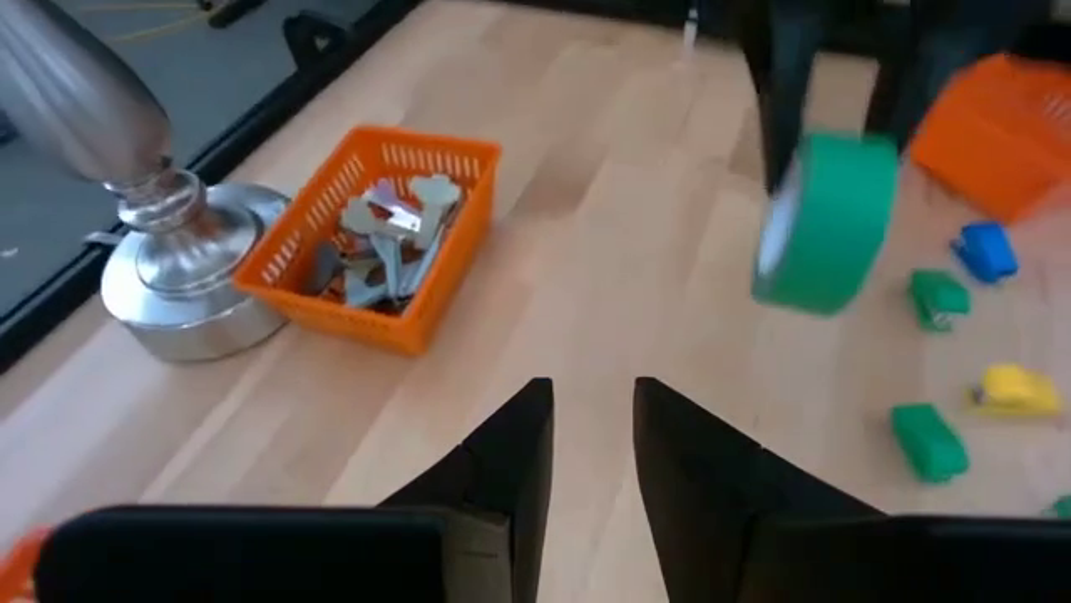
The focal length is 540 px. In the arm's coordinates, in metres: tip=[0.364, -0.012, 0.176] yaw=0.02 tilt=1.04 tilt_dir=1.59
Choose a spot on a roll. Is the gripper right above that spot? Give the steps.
Roll: at (824, 225)
Where the gripper would land: (567, 602)
Gap right in the picture: about 0.077 m
Gap up in the picture: about 0.071 m
Picture right, in the arm's axes = (cos(yaw), sin(yaw)) = (cos(0.02), sin(0.02)) = (1.000, 0.020)
Picture up, in the arm's axes = (-sin(yaw), cos(yaw)) = (-0.020, 1.000)
Move = gap right * picture right + gap up * picture up = 0.077 * (1.000, 0.020) + 0.071 * (-0.020, 1.000) = (0.076, 0.073) m
Goal = tip + move = (0.364, -0.012) + (0.076, 0.073) = (0.440, 0.061) m
Distance to move = sqrt(0.076^2 + 0.073^2) = 0.105 m
Lined up (within 0.02 m)? 0.105 >= 0.02, so no
